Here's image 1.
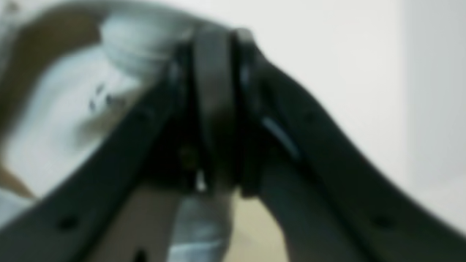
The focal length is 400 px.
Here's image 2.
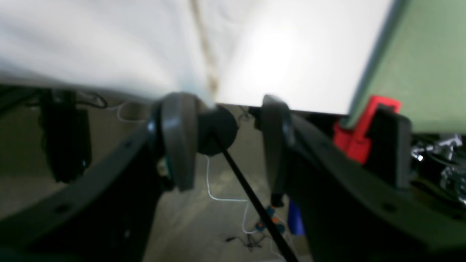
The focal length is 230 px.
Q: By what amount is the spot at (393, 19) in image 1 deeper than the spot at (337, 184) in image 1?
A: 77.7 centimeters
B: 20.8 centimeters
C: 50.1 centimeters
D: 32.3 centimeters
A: B
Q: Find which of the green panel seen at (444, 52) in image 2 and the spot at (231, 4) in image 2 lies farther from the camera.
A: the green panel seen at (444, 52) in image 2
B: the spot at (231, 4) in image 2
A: A
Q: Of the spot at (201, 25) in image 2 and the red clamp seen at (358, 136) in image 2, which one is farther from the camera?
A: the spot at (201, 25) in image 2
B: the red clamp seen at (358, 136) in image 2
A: B
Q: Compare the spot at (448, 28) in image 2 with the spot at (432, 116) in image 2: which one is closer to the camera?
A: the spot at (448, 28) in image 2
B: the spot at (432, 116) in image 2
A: A
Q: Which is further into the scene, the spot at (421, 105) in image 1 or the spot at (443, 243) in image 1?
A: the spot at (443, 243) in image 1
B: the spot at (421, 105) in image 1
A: B
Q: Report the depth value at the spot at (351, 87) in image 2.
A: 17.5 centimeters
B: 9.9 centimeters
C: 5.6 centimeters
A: A
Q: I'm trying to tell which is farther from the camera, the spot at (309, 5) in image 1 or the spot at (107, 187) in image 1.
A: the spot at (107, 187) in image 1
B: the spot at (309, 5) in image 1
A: B
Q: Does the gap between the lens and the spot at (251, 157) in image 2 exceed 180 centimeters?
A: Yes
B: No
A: B
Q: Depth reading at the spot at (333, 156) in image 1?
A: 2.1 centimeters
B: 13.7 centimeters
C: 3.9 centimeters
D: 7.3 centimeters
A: D
